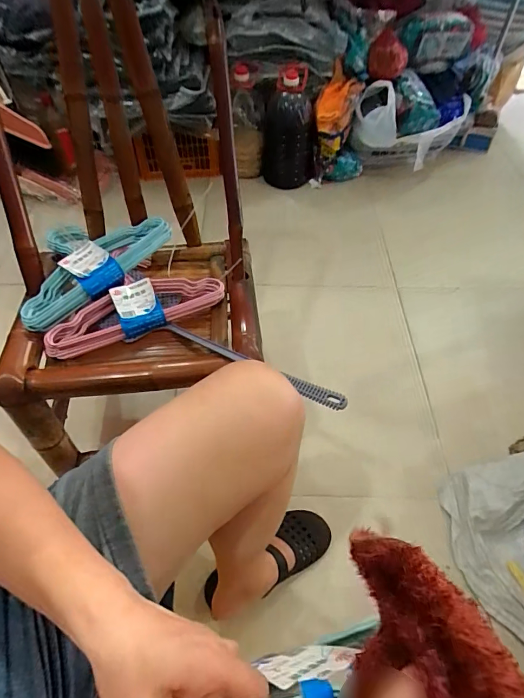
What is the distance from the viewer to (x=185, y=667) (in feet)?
0.779

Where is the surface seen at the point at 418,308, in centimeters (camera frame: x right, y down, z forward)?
(45.9, -11.8, 113.1)

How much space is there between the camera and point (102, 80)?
0.630 m

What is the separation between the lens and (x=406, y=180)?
1.508 metres

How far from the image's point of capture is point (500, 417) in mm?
957

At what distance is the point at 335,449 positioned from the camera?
86.6cm

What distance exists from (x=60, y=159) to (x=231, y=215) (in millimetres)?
978

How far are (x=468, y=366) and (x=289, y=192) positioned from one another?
899mm

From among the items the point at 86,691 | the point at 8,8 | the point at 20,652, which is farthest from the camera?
the point at 8,8

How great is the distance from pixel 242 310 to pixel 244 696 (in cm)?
49.1

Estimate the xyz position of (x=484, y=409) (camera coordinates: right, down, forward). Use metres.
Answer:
(0.556, 0.152, 0.967)

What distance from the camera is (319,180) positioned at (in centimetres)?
146.1

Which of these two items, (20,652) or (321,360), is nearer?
(20,652)

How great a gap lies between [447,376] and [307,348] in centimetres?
37.2

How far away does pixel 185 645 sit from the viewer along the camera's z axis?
24.5 cm

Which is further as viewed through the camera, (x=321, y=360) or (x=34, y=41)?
(x=34, y=41)

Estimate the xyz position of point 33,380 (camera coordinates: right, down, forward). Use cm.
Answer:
(-33.9, 4.6, 57.3)

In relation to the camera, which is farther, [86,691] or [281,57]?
[281,57]

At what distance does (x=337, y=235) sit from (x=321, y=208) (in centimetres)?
10.8

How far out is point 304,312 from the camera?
107.3 cm

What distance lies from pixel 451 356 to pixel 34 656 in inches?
40.44

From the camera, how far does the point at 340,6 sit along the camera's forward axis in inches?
61.60

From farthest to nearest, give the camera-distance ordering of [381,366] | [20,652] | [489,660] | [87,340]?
1. [381,366]
2. [87,340]
3. [20,652]
4. [489,660]
